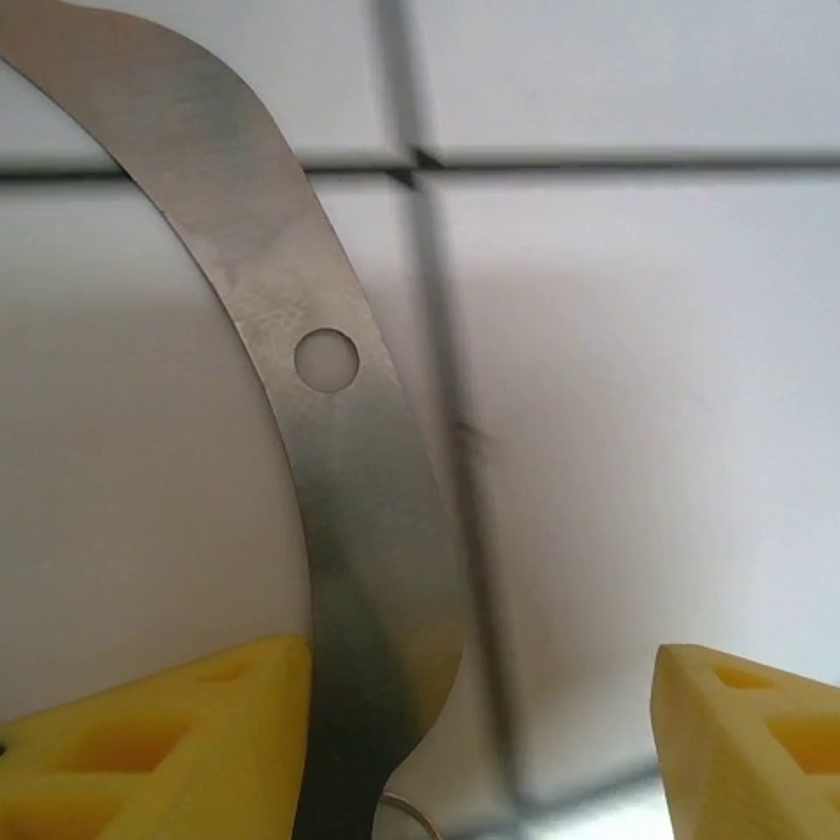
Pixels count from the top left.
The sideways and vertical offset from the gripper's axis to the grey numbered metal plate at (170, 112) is 4.3 centimeters to the left and 6.9 centimeters up.
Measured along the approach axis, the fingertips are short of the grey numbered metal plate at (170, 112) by 3.5 centimeters.
